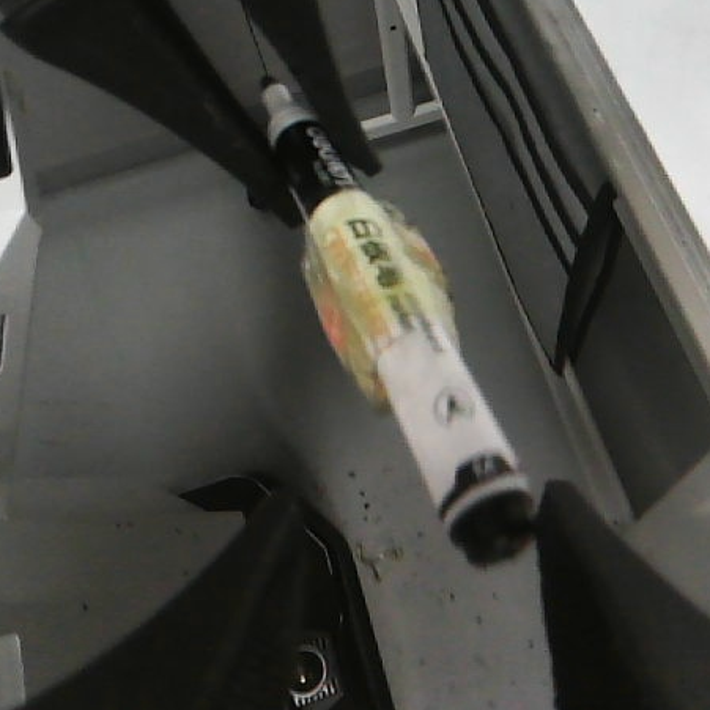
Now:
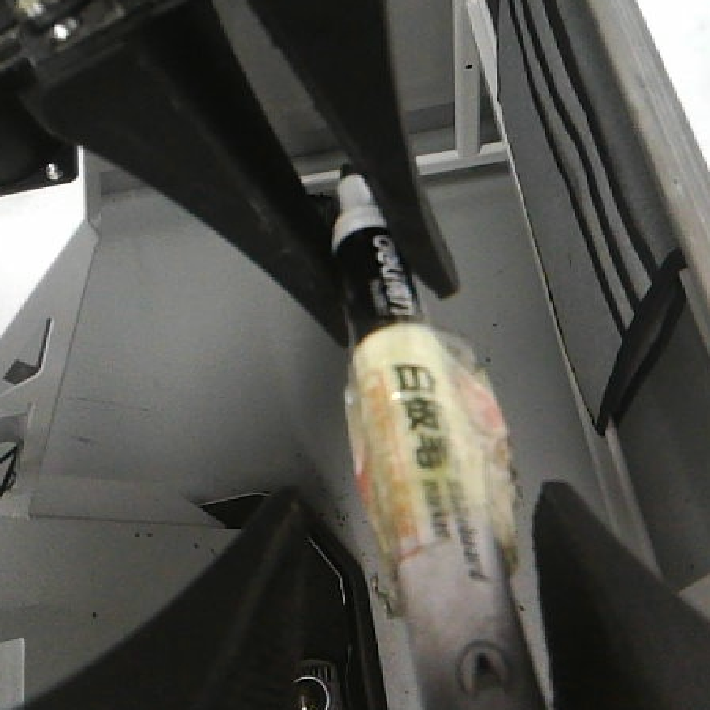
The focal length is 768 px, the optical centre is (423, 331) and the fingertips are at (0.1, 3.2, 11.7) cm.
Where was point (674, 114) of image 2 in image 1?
[586, 44]
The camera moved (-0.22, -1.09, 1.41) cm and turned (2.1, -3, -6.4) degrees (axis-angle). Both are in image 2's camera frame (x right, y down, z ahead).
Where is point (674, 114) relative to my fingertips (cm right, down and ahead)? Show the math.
Same point in image 1: (586, 44)
Lens distortion: small, but there's too little parallax to triangulate reliably
Estimated depth: about 30.7 cm
Right of the camera: about 9.9 cm
Down from the camera: about -8.6 cm
From the fingertips = (right, down, depth) - fingertips = (9.9, -8.6, 30.7) - (0.1, 3.2, 11.7) = (9.8, -11.8, 19.0) cm
Is that point where the fingertips would close? no
